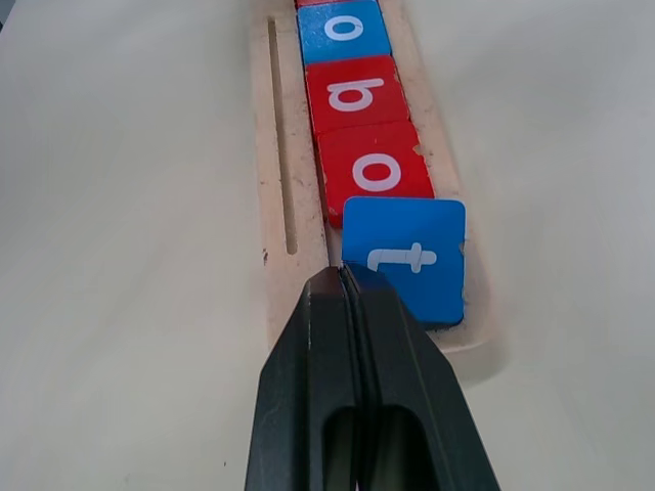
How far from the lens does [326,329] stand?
6.7cm

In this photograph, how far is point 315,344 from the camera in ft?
0.21

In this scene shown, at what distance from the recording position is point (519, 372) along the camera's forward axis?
10.8 centimetres

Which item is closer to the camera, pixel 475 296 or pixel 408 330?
pixel 408 330

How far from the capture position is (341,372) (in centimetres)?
6.2

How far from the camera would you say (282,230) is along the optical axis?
4.72 inches

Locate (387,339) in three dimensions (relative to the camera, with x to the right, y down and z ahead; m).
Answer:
(0.011, 0.015, 0.065)

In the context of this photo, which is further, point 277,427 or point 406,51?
point 406,51

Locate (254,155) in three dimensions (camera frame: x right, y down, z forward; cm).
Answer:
(-2.5, -3.3, 14.8)

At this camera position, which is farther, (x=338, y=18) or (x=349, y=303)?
(x=338, y=18)

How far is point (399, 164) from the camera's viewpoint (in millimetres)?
117

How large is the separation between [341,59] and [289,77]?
2.1 centimetres

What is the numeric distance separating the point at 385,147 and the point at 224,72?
0.09 m

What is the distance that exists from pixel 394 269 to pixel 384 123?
50mm

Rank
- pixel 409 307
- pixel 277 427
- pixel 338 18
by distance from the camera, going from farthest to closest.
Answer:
pixel 338 18
pixel 409 307
pixel 277 427

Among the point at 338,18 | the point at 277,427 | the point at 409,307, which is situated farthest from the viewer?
the point at 338,18

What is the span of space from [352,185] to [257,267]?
0.132 ft

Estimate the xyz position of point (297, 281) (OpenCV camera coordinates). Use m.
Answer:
(-0.007, 0.010, 0.113)

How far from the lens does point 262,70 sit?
151mm

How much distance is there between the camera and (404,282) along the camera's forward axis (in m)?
0.10

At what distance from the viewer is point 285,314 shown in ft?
0.36

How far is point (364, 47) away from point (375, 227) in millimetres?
74

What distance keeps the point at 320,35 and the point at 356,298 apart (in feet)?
0.36
